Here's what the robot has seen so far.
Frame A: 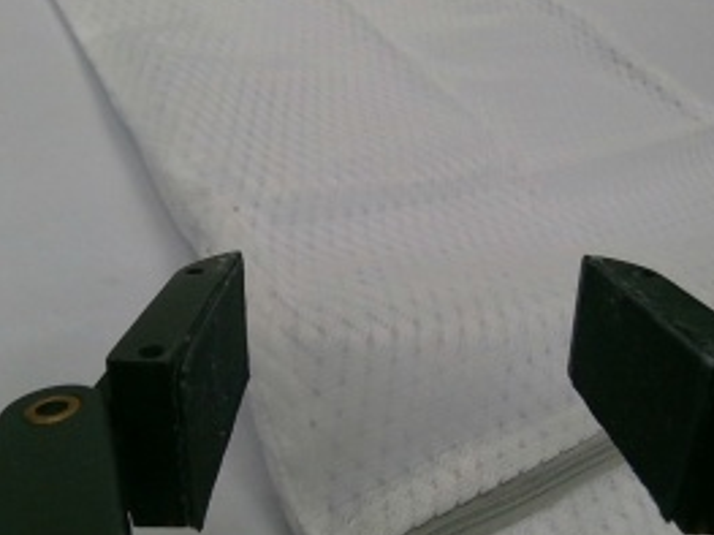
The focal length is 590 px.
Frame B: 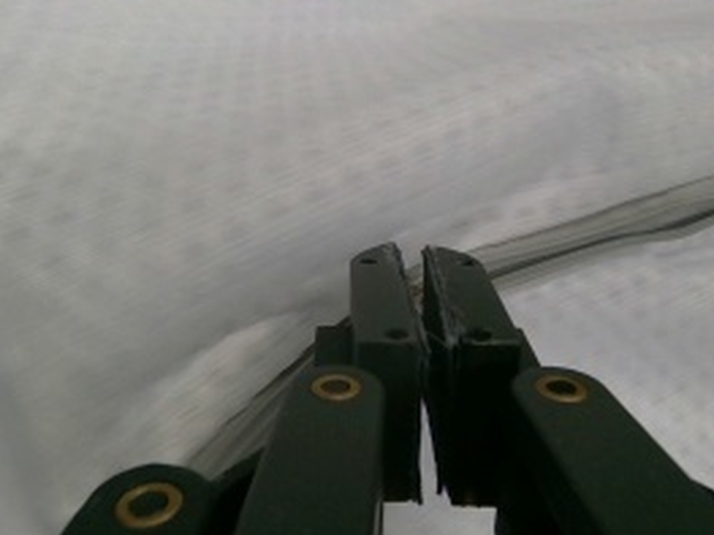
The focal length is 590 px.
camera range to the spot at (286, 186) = 0.162 m.
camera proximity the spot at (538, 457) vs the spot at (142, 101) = The spot at (538, 457).
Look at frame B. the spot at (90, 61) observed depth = 0.177 m.
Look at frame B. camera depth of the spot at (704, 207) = 0.196 m.
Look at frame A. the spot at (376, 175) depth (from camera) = 0.229 m.
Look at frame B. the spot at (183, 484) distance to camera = 0.059 m.
